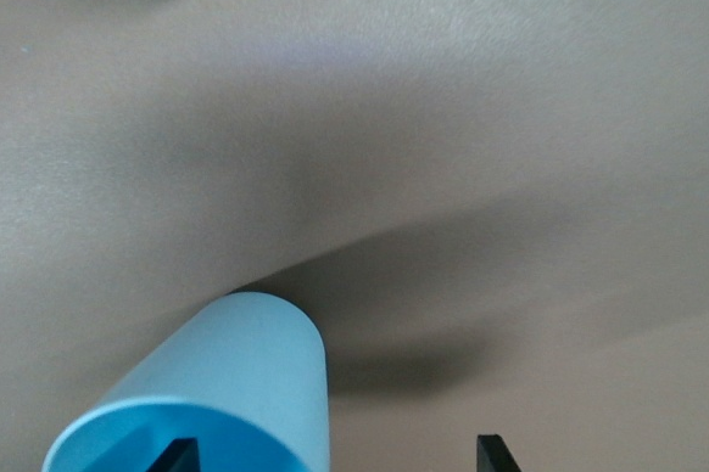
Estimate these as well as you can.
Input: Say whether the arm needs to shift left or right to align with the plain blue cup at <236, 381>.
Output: left
